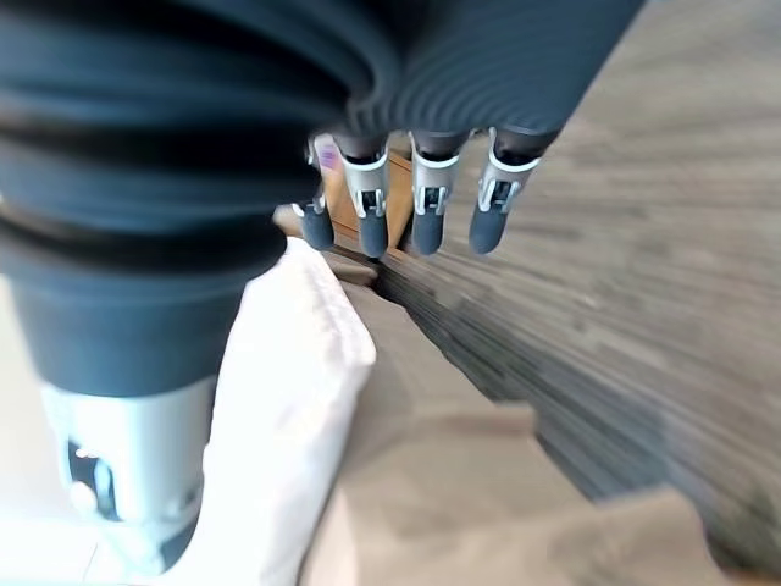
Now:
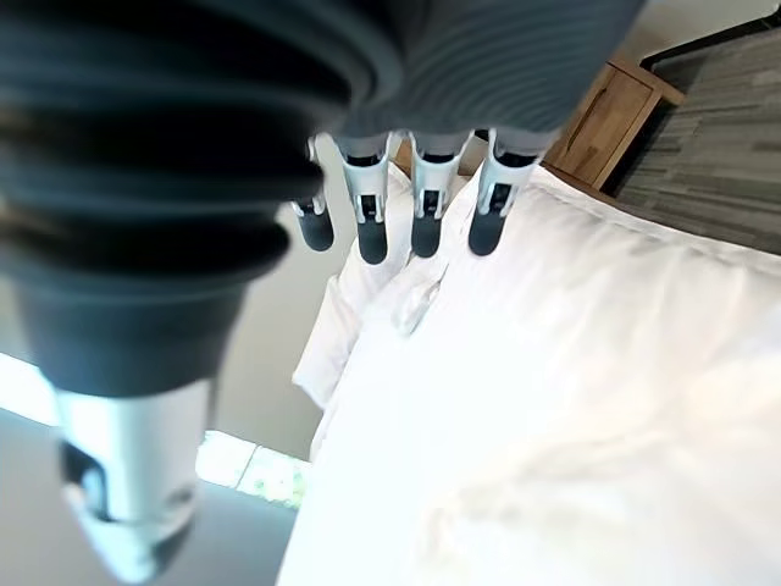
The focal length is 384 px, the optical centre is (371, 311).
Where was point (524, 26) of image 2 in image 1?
on the gripper
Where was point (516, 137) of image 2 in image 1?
on the gripper
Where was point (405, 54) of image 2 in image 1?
on the gripper
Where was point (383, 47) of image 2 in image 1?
on the gripper
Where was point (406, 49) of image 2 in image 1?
on the gripper
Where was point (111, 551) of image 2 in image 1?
on the gripper
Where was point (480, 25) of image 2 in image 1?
on the gripper
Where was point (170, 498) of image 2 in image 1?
on the gripper
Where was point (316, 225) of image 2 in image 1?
on the gripper
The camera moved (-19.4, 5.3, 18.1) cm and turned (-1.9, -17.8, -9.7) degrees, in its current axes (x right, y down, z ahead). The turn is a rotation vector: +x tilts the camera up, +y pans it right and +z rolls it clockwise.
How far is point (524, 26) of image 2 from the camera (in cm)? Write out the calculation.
Match in image 1: it moves with the camera, so can't triangulate
Estimated depth ≈ 6.3 cm
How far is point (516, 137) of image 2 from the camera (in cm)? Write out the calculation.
Match in image 1: it moves with the camera, so can't triangulate
Estimated depth ≈ 10.3 cm
